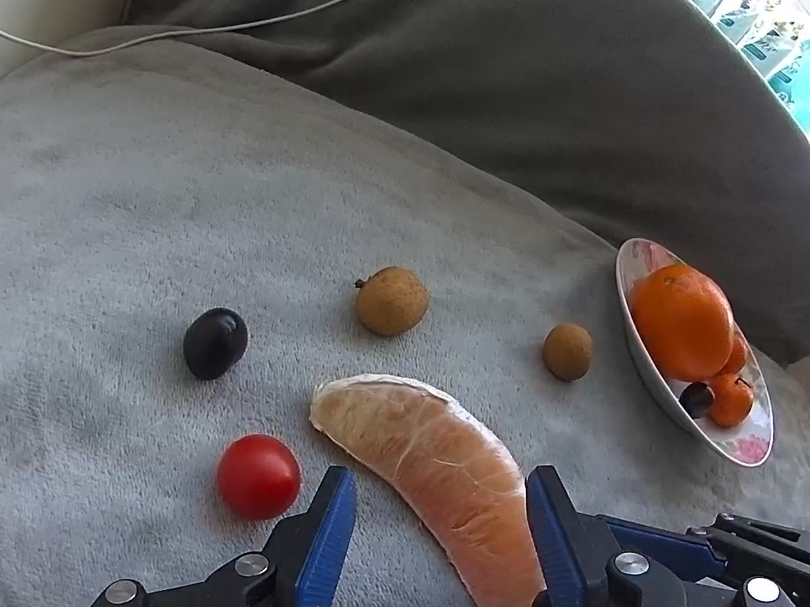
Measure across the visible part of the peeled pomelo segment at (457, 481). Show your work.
Real span ≈ 3.8 cm
Opposite edges: (416, 516), (502, 443)
Span in pixels = √((502 - 416)² + (516 - 443)²) = 113 px
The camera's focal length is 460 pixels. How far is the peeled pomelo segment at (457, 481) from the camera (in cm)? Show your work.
Distance from the camera = focal length × real span / span in pixels = 460 × 3.8 / 113 = 15.5 cm
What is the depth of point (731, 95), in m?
0.248
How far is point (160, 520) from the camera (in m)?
0.105
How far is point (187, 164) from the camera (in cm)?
17.1
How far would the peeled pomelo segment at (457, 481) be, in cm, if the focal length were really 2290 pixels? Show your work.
Distance from the camera = focal length × real span / span in pixels = 2290 × 3.8 / 113 = 77.0 cm
